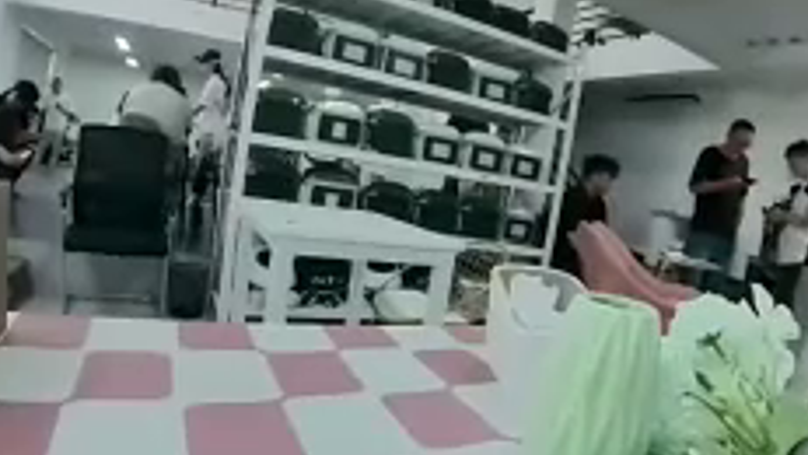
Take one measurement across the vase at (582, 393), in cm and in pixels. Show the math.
True size ~ 5.4 cm
Edges: (530, 385), (658, 406)
Size in the image = sqrt((658 - 530)**2 + (406 - 385)**2) = 130 px
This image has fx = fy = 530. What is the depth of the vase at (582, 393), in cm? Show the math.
Distance = focal length * true size / size in the image = 530 * 5.4 / 130 = 22.0 cm
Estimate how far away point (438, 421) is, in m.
0.352
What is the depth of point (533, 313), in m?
0.426
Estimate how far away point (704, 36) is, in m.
4.611
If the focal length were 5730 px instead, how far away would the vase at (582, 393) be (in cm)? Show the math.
Distance = focal length * true size / size in the image = 5730 * 5.4 / 130 = 238.0 cm
